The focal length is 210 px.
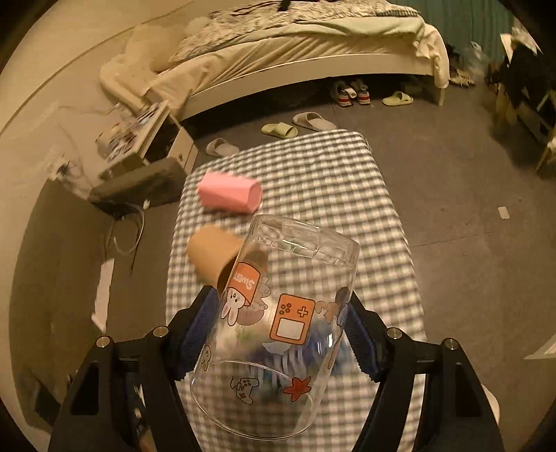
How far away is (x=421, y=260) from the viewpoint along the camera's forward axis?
0.697 meters

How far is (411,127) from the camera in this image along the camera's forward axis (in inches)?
38.10

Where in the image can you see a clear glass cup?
(281, 313)

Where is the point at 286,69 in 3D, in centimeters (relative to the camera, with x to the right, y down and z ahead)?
(4.8, -91.5, 93.5)

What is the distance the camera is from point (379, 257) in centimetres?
27.1

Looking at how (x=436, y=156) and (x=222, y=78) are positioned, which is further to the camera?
(x=222, y=78)

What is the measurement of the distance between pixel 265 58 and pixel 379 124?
0.753 metres

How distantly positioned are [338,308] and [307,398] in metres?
0.041

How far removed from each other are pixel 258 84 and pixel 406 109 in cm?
94.7

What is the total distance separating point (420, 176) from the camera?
2.738 ft

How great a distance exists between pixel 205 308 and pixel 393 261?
0.258 meters

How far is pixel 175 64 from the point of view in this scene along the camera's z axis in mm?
953

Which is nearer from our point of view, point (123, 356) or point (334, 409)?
point (123, 356)

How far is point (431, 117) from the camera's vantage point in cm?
96.4

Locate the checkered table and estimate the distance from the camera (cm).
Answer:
[313, 181], 35.4 cm

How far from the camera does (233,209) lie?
1.132 feet

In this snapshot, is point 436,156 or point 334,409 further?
point 436,156

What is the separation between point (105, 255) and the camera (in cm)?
76.2

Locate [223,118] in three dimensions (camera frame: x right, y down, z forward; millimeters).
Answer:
(-421, -892, 1448)
